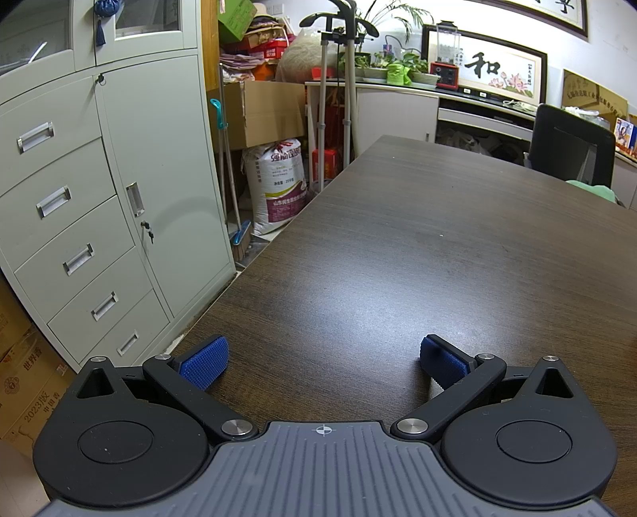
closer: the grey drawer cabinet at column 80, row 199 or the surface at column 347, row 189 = surface at column 347, row 189
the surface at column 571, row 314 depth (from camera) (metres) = 0.17
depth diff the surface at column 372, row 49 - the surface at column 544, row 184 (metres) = 1.07
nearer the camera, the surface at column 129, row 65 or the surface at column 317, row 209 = surface at column 317, row 209
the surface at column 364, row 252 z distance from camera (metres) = 0.23
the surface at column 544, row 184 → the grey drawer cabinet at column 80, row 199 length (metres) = 1.04
